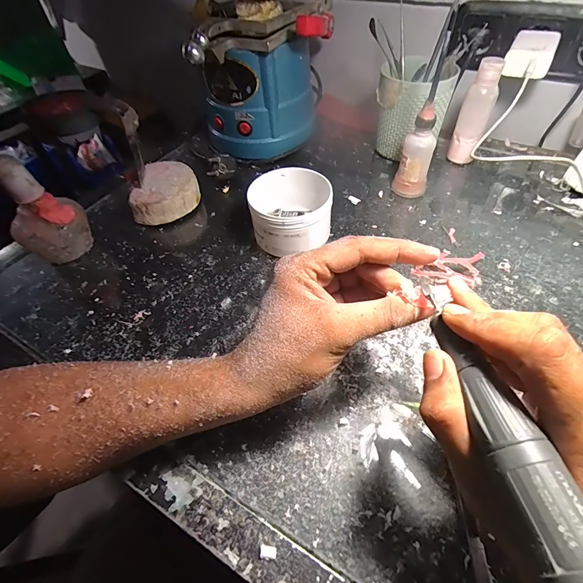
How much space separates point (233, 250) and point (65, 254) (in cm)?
19.6

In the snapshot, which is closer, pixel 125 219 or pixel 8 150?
pixel 125 219

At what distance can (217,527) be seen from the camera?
0.766 ft

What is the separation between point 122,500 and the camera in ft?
1.545

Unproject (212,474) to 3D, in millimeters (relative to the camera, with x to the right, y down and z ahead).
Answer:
(-59, 138, 255)

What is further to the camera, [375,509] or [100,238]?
[100,238]

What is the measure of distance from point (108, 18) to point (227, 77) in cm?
59.3

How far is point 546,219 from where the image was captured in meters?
0.409

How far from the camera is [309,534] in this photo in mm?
226

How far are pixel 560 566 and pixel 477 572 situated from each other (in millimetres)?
122

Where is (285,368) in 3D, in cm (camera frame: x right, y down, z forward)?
(-0.4, 4.7, 20.6)

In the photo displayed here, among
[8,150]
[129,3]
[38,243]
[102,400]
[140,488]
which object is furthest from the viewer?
[129,3]

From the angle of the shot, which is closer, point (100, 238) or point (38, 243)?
point (38, 243)

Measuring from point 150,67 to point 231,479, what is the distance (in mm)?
983

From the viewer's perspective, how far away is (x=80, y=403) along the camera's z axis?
0.730 ft

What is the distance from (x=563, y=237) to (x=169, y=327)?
0.446m

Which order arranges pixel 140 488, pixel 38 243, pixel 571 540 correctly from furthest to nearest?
pixel 38 243
pixel 140 488
pixel 571 540

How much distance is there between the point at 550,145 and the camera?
1.710 ft

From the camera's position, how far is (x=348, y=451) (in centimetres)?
25.7

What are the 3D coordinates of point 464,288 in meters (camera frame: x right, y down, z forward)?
(0.104, -0.002, 0.204)

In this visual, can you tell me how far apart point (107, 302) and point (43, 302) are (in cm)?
7.6

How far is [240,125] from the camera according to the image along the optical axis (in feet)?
1.559

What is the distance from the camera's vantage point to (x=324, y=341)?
19.9cm
